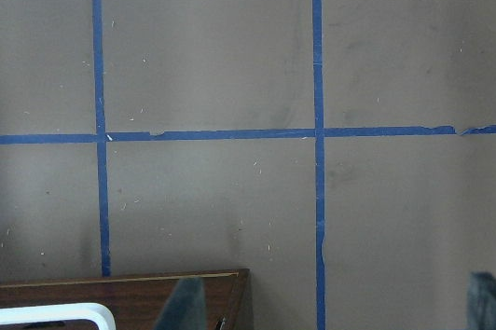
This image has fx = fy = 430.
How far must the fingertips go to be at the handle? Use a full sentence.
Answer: The separation between the fingertips and the handle measures 26.4 cm.
